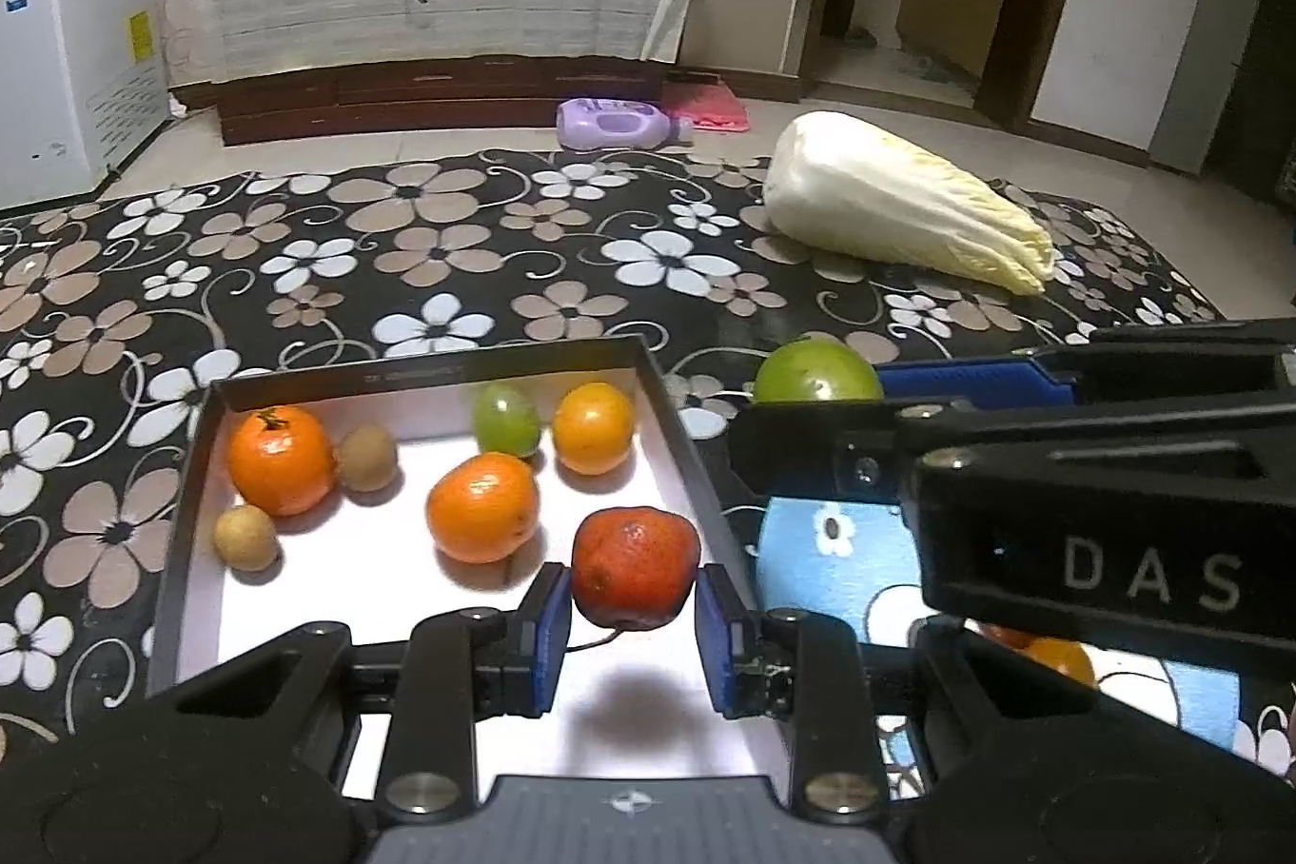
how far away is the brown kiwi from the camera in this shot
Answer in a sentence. The distance between the lens and the brown kiwi is 25.1 centimetres.
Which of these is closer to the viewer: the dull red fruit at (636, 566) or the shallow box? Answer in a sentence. Comparing how far the dull red fruit at (636, 566) and the shallow box are from the camera, the nearer is the dull red fruit.
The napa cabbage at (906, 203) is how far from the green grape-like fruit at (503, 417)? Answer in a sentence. The vector from the green grape-like fruit at (503, 417) to the napa cabbage has a length of 28.0 centimetres.
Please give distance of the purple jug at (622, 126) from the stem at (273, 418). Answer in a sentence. The actual distance between the purple jug and the stem is close to 150.4 centimetres.
